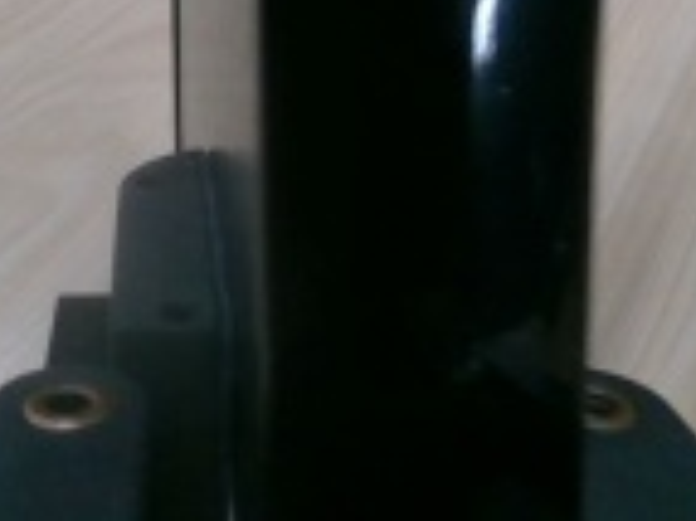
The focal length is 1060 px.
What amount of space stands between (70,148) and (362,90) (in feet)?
0.782

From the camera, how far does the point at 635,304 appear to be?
1.005 ft

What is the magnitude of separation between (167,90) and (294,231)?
259 mm

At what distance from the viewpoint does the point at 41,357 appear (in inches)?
9.27

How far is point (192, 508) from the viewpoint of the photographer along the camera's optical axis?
82 mm

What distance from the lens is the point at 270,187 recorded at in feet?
0.192

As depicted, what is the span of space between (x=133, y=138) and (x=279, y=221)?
0.791ft

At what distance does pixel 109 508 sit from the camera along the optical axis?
66 mm

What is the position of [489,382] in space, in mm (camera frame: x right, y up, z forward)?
(8, -7, 64)

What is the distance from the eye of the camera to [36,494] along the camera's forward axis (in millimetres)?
66

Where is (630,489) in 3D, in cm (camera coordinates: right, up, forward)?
(1.8, -1.5, 7.5)

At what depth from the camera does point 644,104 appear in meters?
0.373

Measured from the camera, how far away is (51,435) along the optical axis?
0.072m

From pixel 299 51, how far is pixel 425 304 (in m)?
0.016

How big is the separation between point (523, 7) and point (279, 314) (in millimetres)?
21

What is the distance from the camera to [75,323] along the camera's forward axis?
0.310ft

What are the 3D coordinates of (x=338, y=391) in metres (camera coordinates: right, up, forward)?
(-0.001, -0.007, 0.062)
